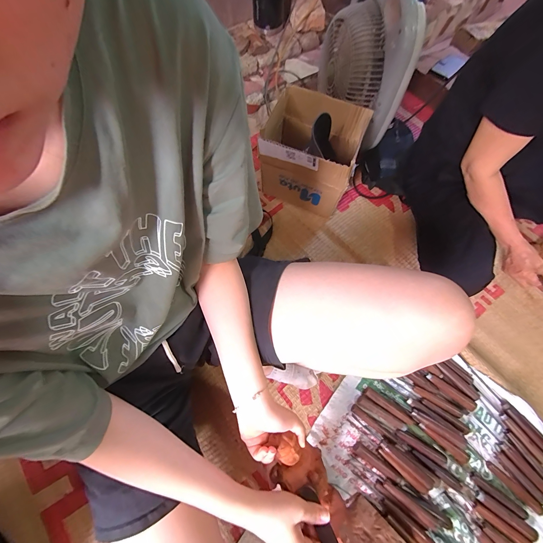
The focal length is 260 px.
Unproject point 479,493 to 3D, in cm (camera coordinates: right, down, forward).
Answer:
(41.2, 43.9, 52.2)

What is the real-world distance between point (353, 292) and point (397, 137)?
0.79 metres

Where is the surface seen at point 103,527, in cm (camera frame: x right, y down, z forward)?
(-22.4, 34.1, 35.1)

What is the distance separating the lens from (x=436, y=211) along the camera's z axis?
2.400 feet

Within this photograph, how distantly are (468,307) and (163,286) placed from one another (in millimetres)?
352

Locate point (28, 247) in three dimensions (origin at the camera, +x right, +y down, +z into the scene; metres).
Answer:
(-0.169, -0.017, 0.183)

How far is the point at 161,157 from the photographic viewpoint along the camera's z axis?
0.22 m

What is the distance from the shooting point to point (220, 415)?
551 mm

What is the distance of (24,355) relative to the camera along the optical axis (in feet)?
0.77

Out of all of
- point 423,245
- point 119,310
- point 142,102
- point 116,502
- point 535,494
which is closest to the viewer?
point 142,102

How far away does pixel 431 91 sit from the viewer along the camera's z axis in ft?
3.10

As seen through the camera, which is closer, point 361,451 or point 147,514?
point 147,514

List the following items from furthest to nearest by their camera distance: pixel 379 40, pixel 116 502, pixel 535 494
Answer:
pixel 379 40, pixel 535 494, pixel 116 502

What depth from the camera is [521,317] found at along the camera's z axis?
67.7 centimetres

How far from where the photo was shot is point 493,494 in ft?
1.70

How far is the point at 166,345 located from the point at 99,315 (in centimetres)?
10.9

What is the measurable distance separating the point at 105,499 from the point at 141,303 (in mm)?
281

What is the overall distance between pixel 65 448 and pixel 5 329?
0.15 meters

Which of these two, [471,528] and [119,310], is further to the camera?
[471,528]

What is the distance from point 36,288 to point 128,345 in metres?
0.15

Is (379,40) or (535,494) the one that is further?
(379,40)

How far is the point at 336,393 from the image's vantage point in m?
0.59

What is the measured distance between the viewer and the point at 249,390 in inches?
14.34
